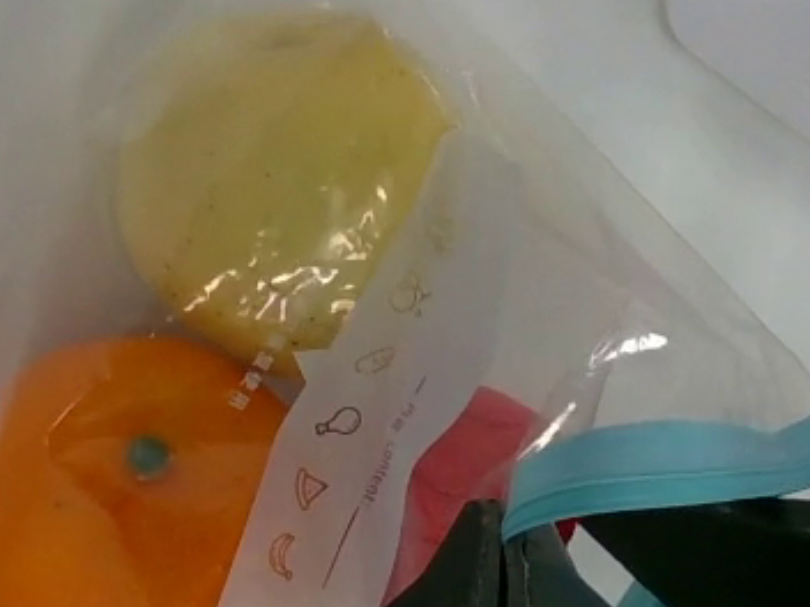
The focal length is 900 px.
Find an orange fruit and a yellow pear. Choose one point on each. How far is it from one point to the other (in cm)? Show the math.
Orange fruit: at (88, 500), depth ~ 18.5 cm
Yellow pear: at (272, 166), depth ~ 20.0 cm
Difference in the image plane ~ 8.1 cm
Depth difference = 20.0 - 18.5 = 1.5 cm
Straight-line distance = sqrt(difference in the image plane**2 + depth difference**2) = sqrt(8.1**2 + 1.5**2) = 8.2 cm
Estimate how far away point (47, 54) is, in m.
0.191
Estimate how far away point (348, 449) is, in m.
0.175
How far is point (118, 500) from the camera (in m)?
0.188
